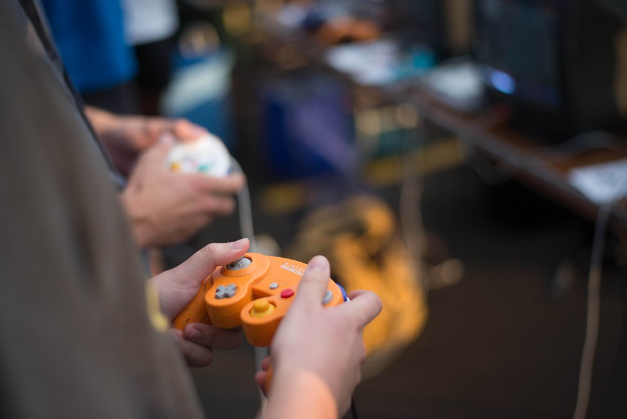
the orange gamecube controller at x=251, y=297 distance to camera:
652 millimetres
